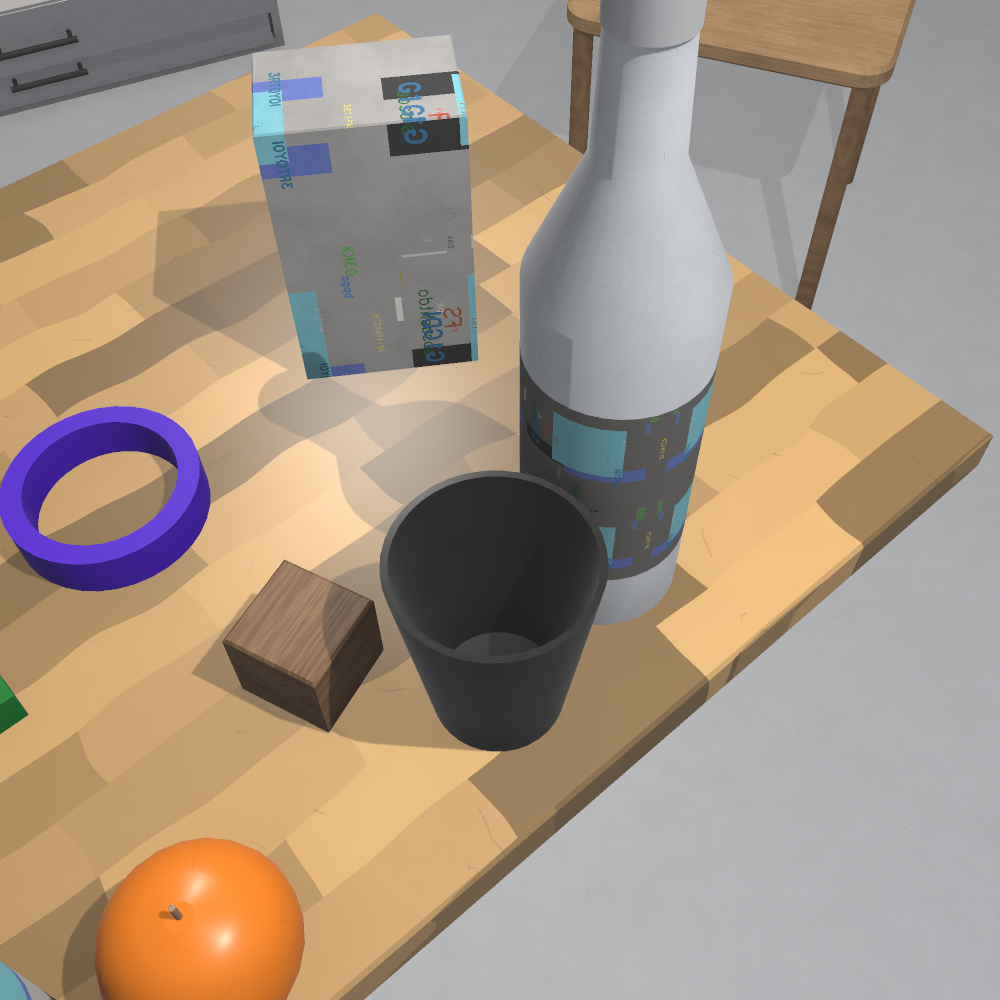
Depth reading at the cup at (495, 599)? Don't use digits.
Answer: fifty-one centimetres
Depth reading at the point at (38, 15)? Don't use digits.
Answer: one hundred ninety-two centimetres
Depth reading at the bottle at (627, 307)? Don't use digits.
Answer: thirty-seven centimetres
Depth reading at the cube at (305, 644)? Don't use digits.
Answer: forty-eight centimetres
Depth reading at the point at (594, 238)? Don't use digits.
Answer: thirty-seven centimetres
Depth reading at the point at (887, 432)? Don't use digits.
Answer: sixty centimetres
